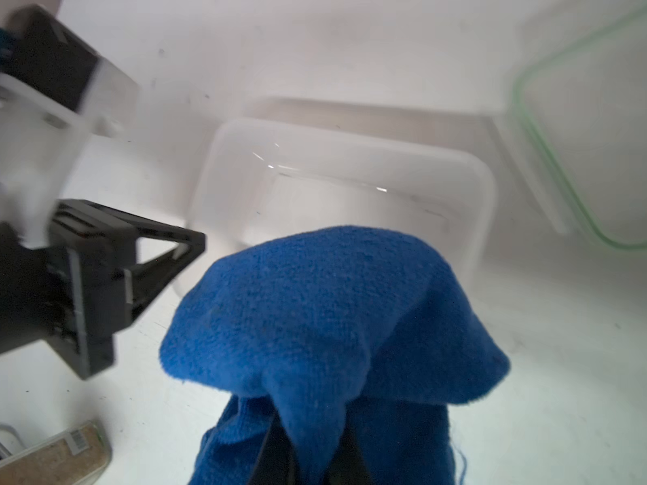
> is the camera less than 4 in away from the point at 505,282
Nope.
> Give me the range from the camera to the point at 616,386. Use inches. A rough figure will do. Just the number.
7
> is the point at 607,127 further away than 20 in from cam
Nope.
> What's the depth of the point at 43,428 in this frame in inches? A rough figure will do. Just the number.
12
